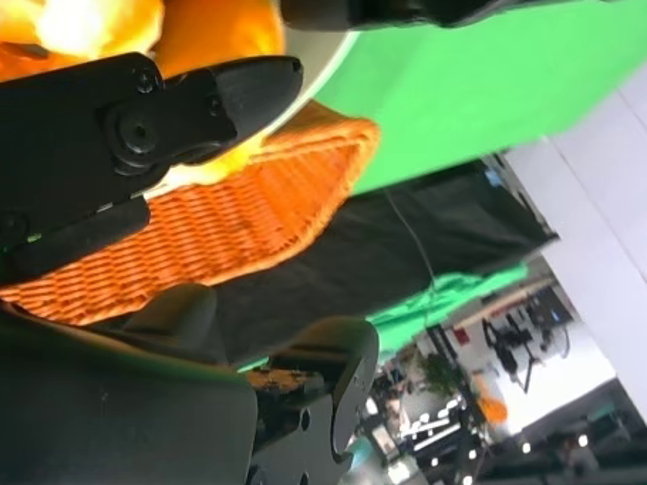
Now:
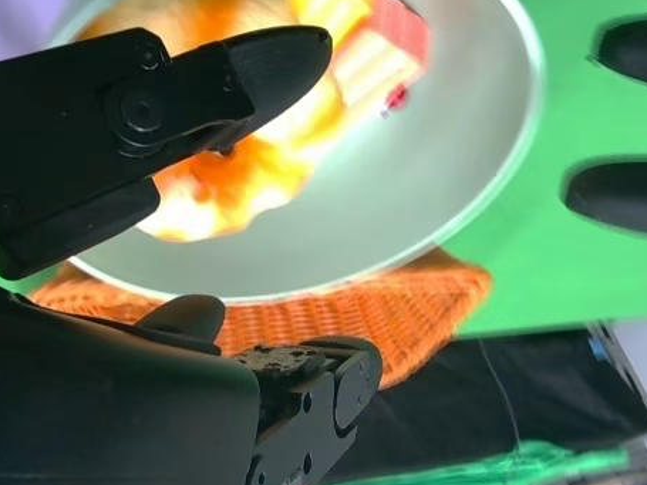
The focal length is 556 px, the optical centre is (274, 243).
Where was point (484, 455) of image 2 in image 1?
[404, 296]
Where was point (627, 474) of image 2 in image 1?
[529, 283]
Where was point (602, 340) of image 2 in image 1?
[496, 170]
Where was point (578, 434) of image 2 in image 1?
[484, 259]
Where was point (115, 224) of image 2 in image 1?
on the gripper
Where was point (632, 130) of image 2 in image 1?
out of view
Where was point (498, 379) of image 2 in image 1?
[408, 224]
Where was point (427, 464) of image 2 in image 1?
[354, 316]
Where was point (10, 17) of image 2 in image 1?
out of view
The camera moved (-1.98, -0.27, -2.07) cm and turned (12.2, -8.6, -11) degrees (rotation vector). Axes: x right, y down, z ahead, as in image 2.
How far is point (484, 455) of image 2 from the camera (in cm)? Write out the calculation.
In image 1: (404, 296)
Lens distortion: small
Without the rotation = (404, 296) rotated by (-12.2, 8.6, 11) degrees = (479, 460)
Parallax in x = 479 − 484 = -5 px, too small to triangulate
Estimated depth ≈ 94.4 cm
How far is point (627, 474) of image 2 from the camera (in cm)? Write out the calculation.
In image 1: (529, 283)
Lens distortion: too large to triangulate
Estimated depth ≈ 274.7 cm
